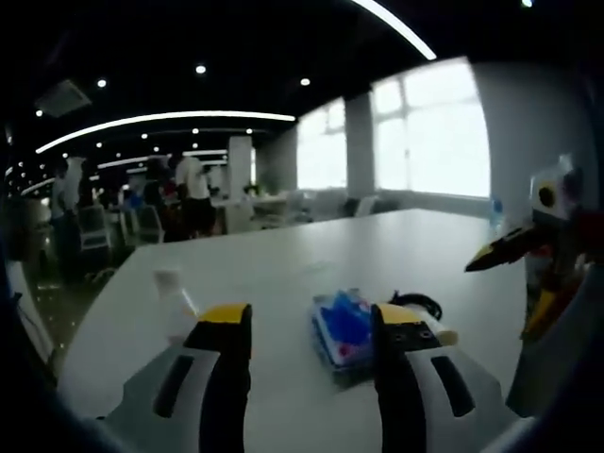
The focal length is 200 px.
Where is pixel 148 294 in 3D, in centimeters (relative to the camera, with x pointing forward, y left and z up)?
(36.5, 41.7, -19.1)

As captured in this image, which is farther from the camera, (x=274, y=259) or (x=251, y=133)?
(x=251, y=133)

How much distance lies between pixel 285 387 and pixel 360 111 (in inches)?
136.78

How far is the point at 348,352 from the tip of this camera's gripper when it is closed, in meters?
0.171

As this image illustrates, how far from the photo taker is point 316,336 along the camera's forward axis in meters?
0.294

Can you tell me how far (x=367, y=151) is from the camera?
9.649 ft

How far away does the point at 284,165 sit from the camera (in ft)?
17.325

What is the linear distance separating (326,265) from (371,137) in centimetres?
280.4

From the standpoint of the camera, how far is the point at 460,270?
1.559 ft

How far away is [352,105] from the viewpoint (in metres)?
3.002

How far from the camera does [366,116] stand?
281.8 centimetres

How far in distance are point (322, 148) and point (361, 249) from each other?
141.85 inches

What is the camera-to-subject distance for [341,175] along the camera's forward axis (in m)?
3.628

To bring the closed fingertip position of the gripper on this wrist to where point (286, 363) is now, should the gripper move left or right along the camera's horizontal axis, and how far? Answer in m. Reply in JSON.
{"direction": "left", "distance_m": 0.032}

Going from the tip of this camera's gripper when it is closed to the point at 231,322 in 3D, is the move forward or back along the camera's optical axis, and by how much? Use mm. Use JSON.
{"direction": "back", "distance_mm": 39}

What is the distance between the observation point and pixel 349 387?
188 mm

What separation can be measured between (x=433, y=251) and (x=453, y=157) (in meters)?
1.924

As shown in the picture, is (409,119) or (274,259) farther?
(409,119)

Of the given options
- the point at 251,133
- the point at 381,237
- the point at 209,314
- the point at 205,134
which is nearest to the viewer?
the point at 209,314

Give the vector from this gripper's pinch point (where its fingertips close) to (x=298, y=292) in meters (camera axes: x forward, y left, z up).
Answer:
(0.327, 0.025, -0.117)

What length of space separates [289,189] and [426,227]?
14.391 feet

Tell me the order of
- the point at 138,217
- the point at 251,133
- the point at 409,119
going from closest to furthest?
the point at 138,217
the point at 409,119
the point at 251,133

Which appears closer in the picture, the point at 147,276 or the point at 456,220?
the point at 147,276

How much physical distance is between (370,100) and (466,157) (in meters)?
1.751

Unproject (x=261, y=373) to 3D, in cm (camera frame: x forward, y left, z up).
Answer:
(21.3, 6.7, -21.2)

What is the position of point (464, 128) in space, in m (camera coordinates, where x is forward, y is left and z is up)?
(1.630, -1.801, 1.072)

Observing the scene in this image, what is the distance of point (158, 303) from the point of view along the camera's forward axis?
34.3 centimetres
